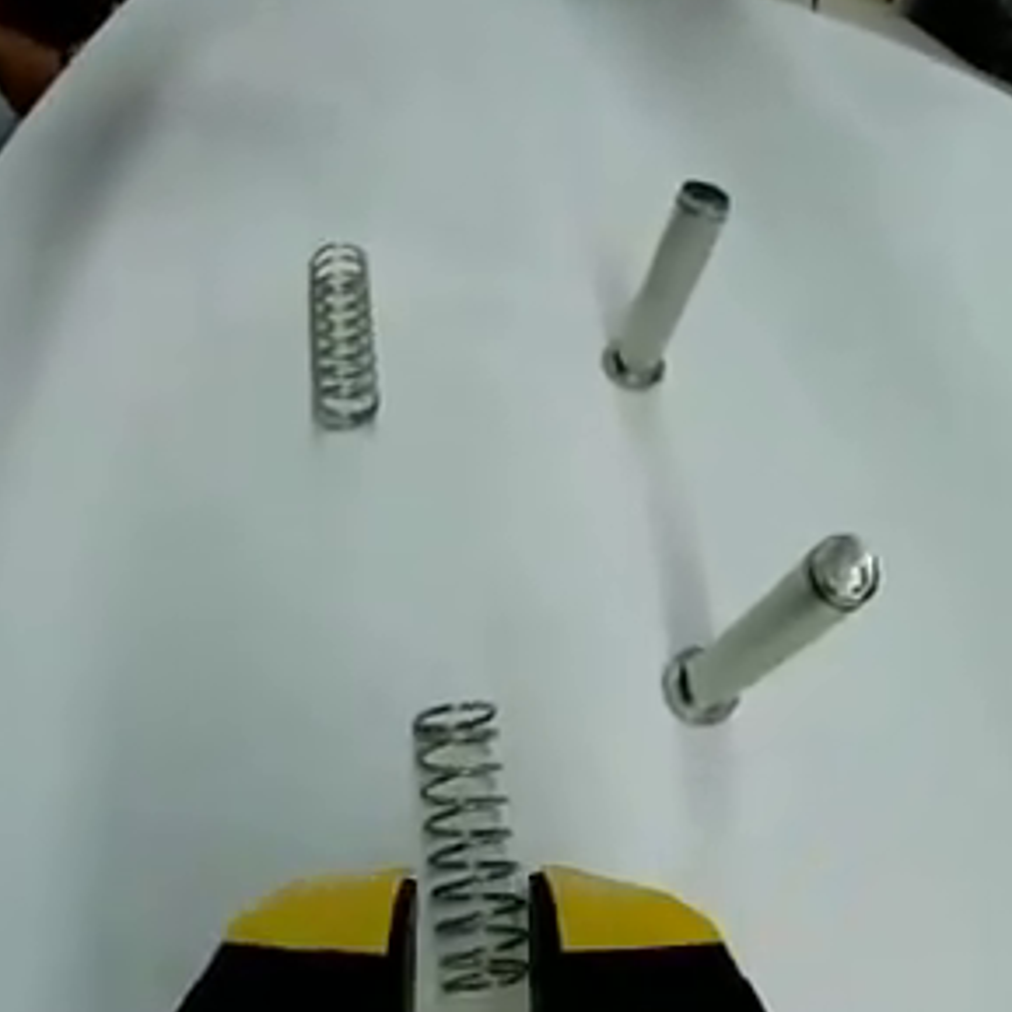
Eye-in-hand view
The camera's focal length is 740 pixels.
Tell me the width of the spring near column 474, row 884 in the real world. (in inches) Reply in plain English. The real width of the spring near column 474, row 884 is roughly 0.6 in.
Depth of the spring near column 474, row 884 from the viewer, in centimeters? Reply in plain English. The camera sees the spring near column 474, row 884 at a depth of 12.1 cm.
